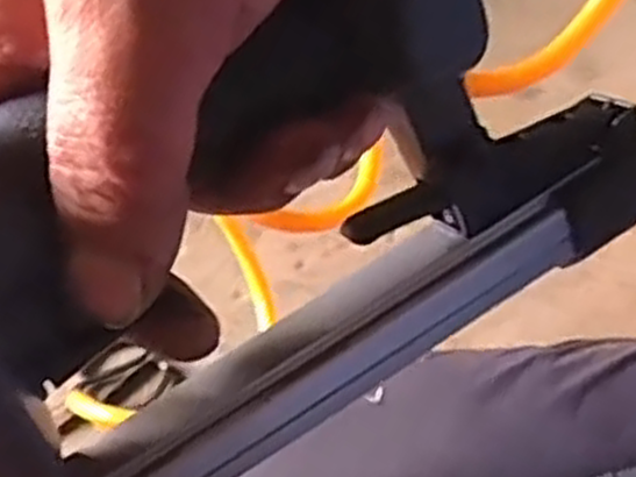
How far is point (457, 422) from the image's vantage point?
47.2cm

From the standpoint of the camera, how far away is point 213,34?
14.7cm

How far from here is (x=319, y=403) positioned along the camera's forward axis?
22.7 cm

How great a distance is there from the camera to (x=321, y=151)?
183 millimetres

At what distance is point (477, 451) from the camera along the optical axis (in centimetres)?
47.0

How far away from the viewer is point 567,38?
0.948ft

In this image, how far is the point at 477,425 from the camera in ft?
1.55
